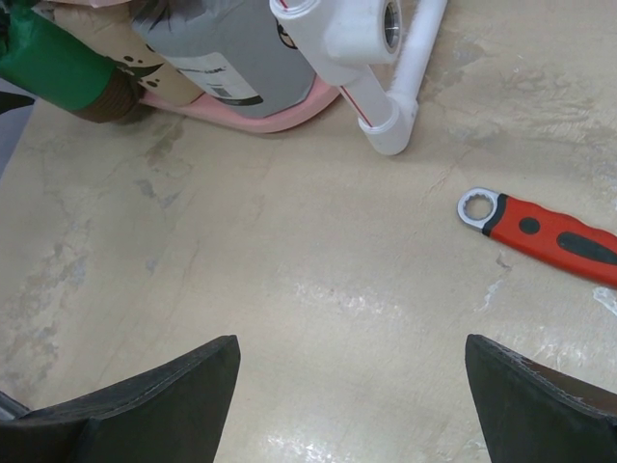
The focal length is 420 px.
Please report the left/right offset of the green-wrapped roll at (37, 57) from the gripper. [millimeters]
About 293 millimeters left, I think.
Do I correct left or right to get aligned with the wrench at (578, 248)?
It's right for the wrench at (578, 248).
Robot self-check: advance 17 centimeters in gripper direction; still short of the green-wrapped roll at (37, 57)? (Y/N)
Y
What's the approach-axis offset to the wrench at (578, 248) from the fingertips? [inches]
About 4.5 inches, forward only.
